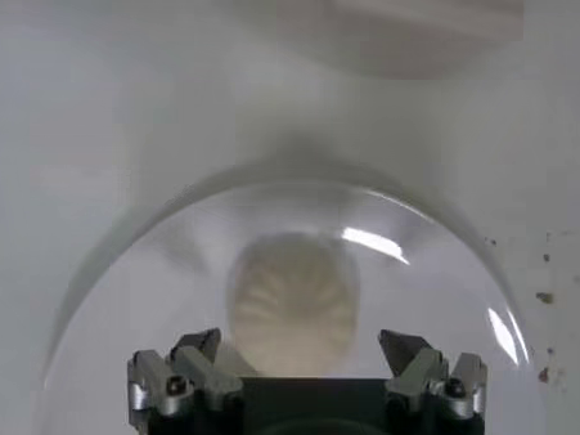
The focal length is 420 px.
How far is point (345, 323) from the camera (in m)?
0.244
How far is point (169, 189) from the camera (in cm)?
27.5
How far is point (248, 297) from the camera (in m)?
0.242
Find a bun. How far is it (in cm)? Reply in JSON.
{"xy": [293, 303], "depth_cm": 23.5}
